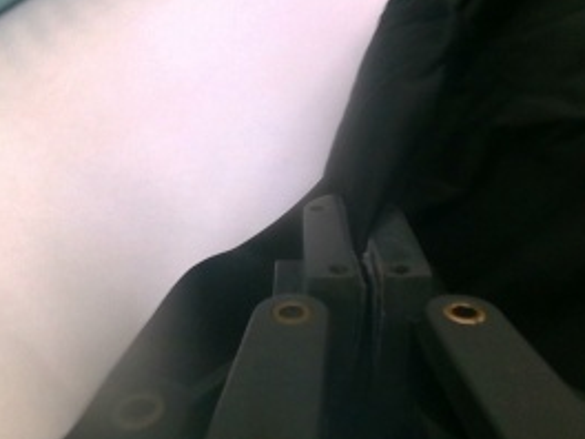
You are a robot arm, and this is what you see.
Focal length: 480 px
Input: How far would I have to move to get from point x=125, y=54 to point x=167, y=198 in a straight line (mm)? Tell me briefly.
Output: About 77 millimeters apart.
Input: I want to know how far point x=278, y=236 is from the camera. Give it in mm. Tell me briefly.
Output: 136 millimeters from the camera.
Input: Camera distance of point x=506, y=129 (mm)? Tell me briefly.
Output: It's about 160 millimeters away.
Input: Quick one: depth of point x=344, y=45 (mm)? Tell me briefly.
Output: 182 millimeters, roughly.
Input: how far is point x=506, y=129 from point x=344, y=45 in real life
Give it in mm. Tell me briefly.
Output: Looks like 68 millimeters.
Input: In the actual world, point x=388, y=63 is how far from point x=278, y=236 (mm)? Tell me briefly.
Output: Roughly 69 millimeters in a straight line.
